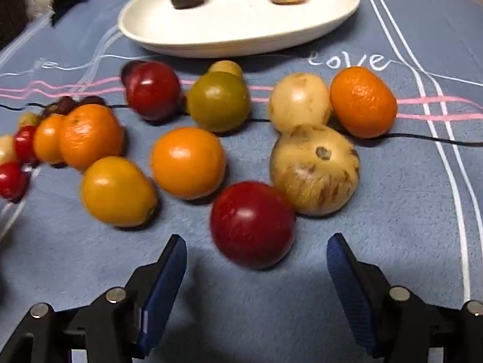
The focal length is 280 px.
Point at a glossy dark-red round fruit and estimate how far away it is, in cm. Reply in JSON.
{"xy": [251, 224], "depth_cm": 10.6}
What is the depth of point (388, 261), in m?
0.12
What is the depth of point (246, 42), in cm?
18.3
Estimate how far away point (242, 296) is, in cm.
11.8
